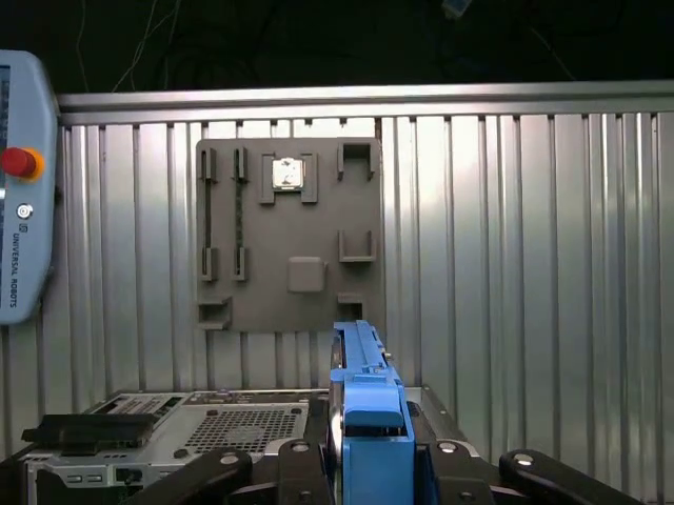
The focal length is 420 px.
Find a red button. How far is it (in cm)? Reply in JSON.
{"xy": [17, 162], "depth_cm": 42.4}
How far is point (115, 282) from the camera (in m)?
0.479
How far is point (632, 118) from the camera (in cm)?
47.7
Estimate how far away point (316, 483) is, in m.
0.092
